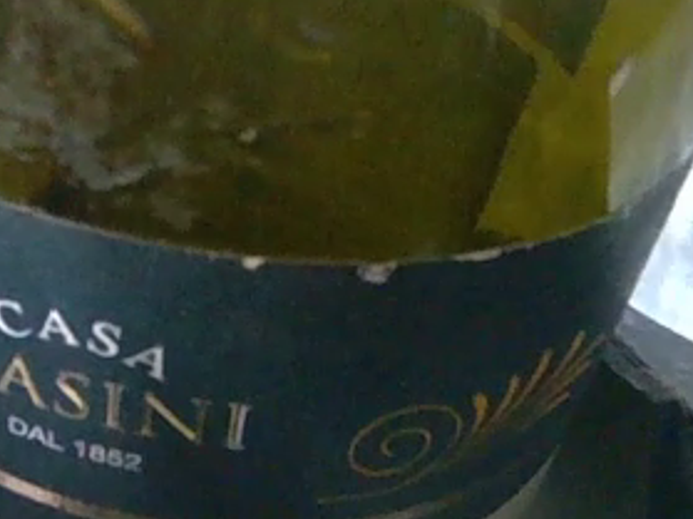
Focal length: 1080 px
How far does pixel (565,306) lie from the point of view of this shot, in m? 0.075
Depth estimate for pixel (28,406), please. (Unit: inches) 2.8
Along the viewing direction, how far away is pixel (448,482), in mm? 80
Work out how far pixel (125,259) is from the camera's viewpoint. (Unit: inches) 2.4
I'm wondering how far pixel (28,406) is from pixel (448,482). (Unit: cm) 3.0
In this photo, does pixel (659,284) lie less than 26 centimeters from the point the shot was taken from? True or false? false
